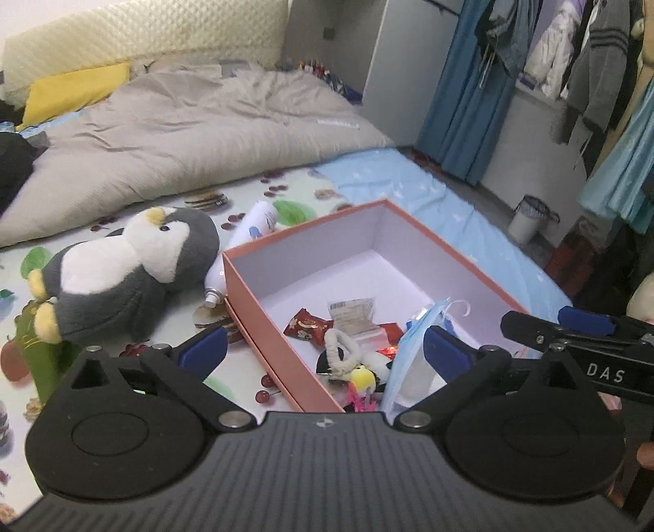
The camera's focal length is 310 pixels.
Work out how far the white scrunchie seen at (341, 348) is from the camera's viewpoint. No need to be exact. ~14 in
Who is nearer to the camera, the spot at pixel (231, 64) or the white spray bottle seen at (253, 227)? The white spray bottle seen at (253, 227)
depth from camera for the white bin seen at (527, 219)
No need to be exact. ~68 in
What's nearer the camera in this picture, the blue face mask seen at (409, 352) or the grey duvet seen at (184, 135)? The blue face mask
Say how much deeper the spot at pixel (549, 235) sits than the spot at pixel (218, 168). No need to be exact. ~47 in
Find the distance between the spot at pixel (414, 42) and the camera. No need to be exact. ~64 in
